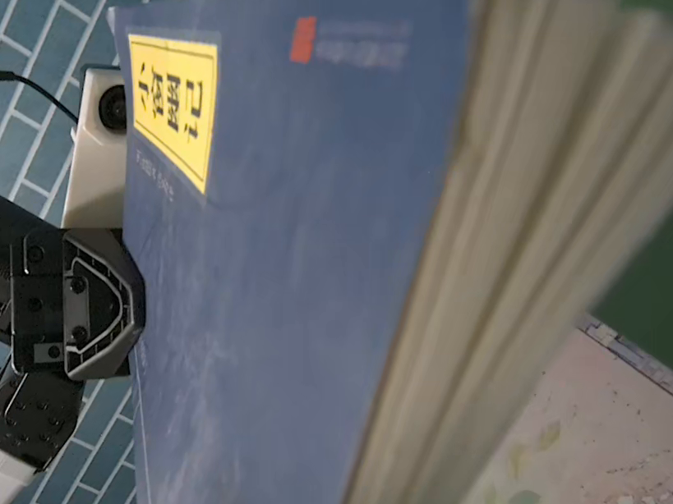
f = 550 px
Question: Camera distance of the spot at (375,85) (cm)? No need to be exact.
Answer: roughly 6 cm

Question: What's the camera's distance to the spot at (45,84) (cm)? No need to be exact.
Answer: roughly 57 cm

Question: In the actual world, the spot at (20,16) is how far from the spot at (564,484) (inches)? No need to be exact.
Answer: roughly 26 in

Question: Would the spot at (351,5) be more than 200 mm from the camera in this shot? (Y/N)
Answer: N

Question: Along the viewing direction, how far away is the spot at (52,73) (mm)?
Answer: roughly 573 mm

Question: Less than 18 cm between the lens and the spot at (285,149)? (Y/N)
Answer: Y

